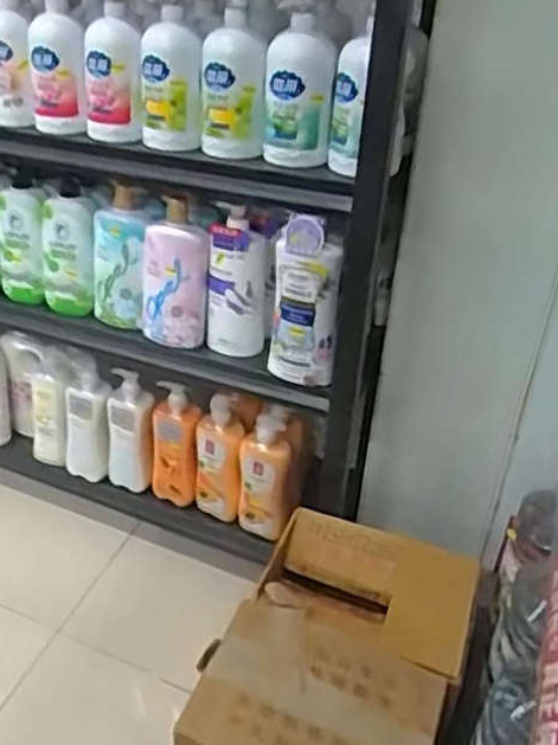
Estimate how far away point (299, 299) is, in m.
1.080
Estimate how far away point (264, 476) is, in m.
1.273
